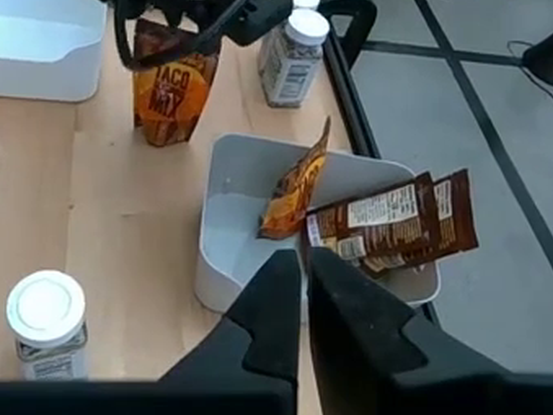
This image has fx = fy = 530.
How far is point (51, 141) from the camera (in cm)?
51.1
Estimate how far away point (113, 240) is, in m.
0.46
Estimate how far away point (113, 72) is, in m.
0.59
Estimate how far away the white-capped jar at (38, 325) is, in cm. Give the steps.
Real size ≈ 3.9 cm
Opposite edges: (13, 328), (84, 322)
Size in the image = sqrt((84 - 13)^2 + (328 - 322)^2) = 71 px
Depth = focal length * real size / size in the image = 530 * 3.9 / 71 = 29.1 cm
